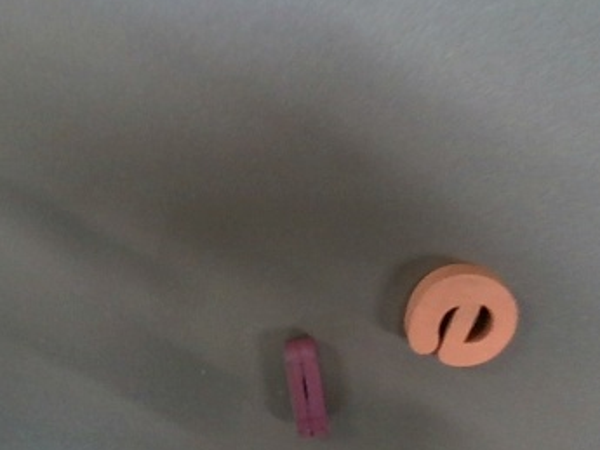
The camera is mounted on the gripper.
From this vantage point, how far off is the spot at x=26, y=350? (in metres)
0.175 metres.
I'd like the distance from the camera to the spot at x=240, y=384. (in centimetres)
17.9 centimetres.
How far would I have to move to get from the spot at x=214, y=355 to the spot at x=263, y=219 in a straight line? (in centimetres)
4.0 centimetres.
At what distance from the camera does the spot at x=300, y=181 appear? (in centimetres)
16.3 centimetres.
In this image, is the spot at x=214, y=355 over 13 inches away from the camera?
No.
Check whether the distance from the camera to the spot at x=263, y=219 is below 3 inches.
No.
